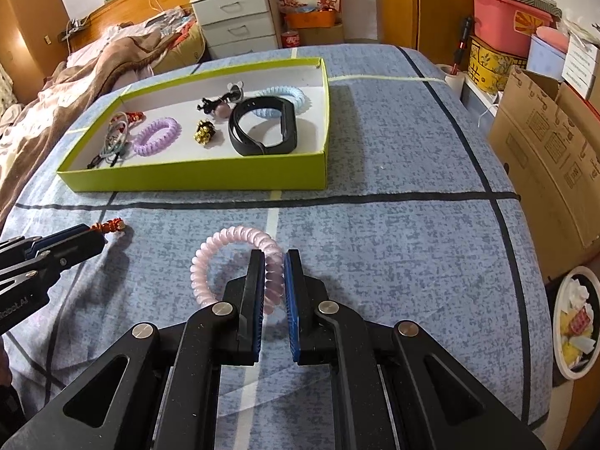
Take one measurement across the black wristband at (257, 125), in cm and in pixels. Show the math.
Real span ≈ 5.1 cm
Endpoints: (228, 127), (295, 123)
Span in the image = sqrt((295 - 228)^2 + (127 - 123)^2) = 67 px
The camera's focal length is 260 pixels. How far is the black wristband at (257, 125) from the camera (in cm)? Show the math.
Depth = focal length * real span / span in the image = 260 * 5.1 / 67 = 19.8 cm
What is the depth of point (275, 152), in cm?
18.0
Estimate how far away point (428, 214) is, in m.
0.136
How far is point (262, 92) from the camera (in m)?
0.247
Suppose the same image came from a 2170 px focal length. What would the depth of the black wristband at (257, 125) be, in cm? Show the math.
Depth = focal length * real span / span in the image = 2170 * 5.1 / 67 = 165.2 cm
